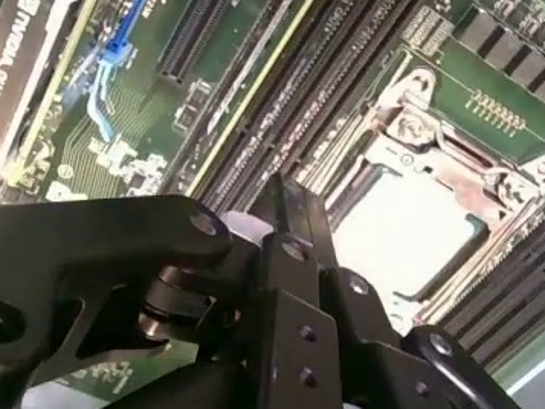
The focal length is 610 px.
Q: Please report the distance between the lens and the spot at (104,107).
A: I'd say 7.1 inches.
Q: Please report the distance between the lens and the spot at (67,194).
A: I'd say 8.3 inches.
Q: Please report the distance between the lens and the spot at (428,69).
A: I'd say 7.4 inches.
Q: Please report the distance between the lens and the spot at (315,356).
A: I'd say 3.4 inches.
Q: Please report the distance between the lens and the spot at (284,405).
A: I'd say 2.9 inches.
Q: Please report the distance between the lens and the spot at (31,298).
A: I'd say 2.8 inches.
